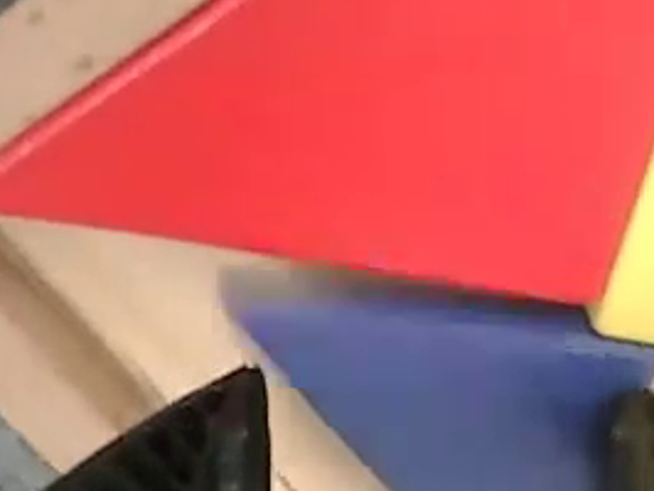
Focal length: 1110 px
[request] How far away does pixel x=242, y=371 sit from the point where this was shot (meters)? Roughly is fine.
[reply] 0.12 m.
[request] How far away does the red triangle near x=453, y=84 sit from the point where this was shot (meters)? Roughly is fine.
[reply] 0.11 m.
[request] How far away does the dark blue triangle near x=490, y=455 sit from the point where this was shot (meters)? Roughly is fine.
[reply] 0.13 m.
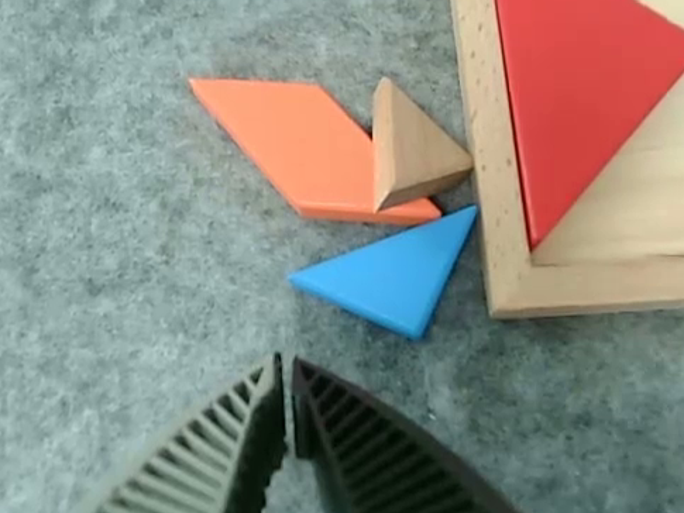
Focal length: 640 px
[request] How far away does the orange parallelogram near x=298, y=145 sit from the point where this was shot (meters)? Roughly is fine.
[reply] 0.16 m.
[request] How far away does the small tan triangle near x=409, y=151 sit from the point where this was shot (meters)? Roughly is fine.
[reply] 0.15 m.
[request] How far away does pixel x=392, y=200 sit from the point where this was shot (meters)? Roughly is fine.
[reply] 0.15 m.
